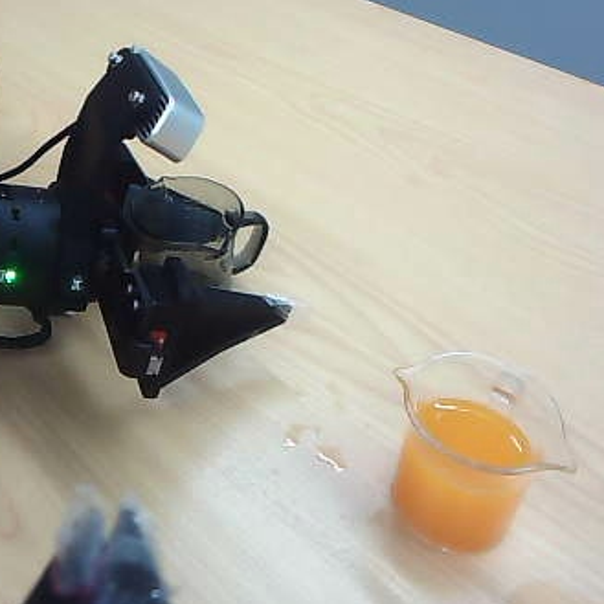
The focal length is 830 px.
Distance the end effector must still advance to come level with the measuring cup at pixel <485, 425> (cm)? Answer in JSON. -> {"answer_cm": 18.5}
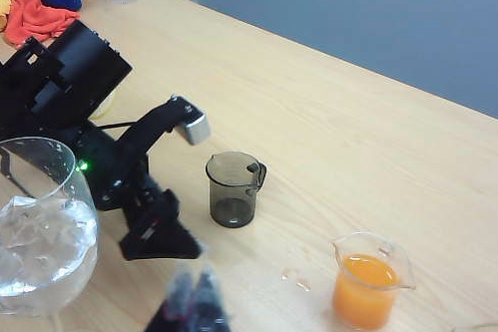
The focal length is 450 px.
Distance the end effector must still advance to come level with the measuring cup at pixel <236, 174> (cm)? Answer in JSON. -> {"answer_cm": 31.6}
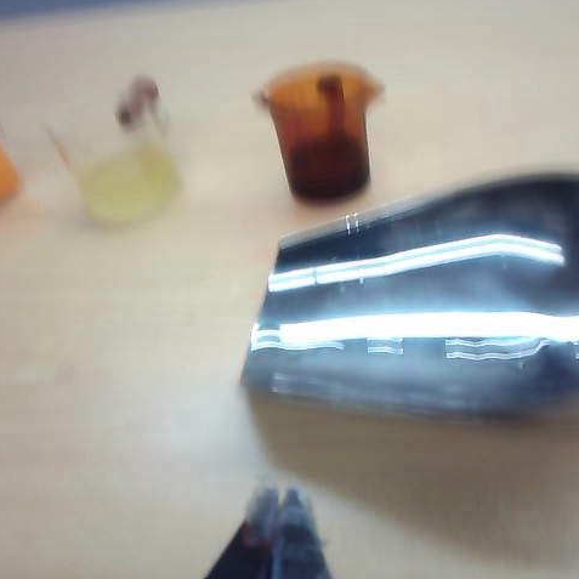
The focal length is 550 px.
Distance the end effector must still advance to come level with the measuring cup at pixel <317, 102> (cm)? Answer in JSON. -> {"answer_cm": 26.0}
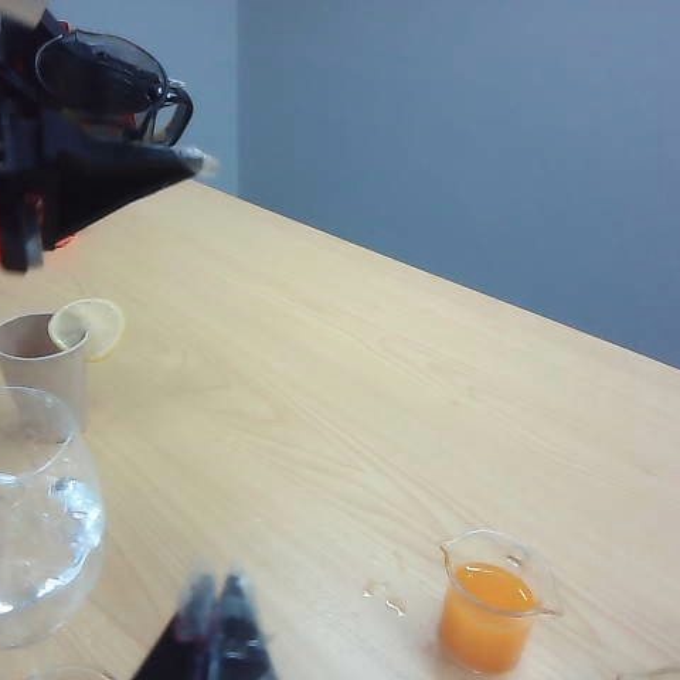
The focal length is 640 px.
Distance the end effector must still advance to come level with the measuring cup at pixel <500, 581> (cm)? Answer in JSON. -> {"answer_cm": 19.0}
